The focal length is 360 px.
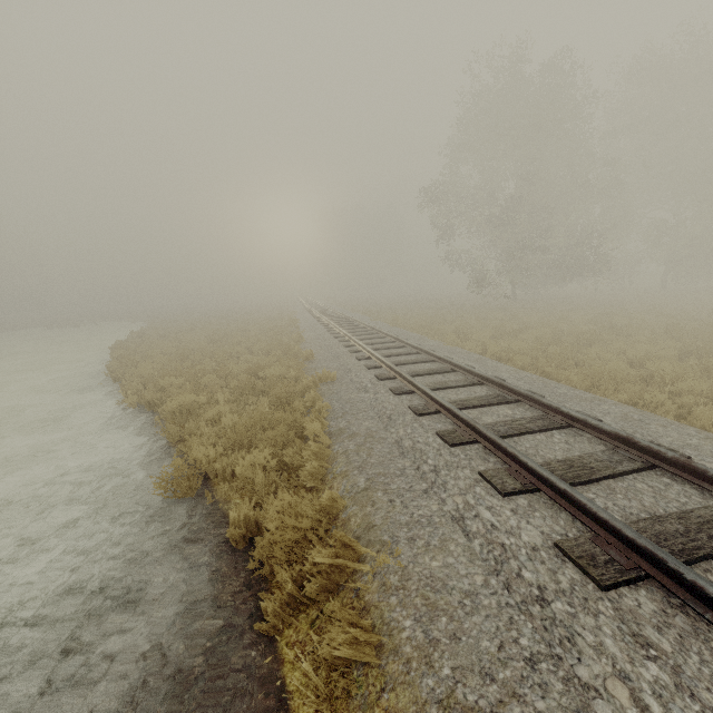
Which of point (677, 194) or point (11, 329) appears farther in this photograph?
point (11, 329)

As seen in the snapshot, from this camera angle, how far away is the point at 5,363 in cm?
2131

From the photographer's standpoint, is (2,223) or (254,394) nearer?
(254,394)

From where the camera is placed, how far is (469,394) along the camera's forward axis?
23.3 ft

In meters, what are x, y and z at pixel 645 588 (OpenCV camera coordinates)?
(2.13, 1.71, 2.62)

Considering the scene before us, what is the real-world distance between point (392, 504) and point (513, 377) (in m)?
5.82

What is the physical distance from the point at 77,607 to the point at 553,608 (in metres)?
4.60

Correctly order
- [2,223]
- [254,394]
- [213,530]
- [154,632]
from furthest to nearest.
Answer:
[2,223], [254,394], [213,530], [154,632]

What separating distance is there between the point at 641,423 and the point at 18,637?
27.3ft

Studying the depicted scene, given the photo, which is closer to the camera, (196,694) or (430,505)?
(196,694)

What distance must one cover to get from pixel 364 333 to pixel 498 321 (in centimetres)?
792

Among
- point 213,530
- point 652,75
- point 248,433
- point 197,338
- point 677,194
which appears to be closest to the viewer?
point 213,530

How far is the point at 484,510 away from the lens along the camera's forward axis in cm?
365

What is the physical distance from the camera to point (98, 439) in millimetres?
8164

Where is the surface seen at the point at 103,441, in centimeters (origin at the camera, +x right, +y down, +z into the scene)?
(-570, 192, 802)

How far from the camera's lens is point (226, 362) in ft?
43.4

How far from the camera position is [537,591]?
2738 mm

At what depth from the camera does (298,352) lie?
1366cm

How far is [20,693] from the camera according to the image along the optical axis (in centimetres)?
299

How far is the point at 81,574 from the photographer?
13.8 ft

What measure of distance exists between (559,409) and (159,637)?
5756mm
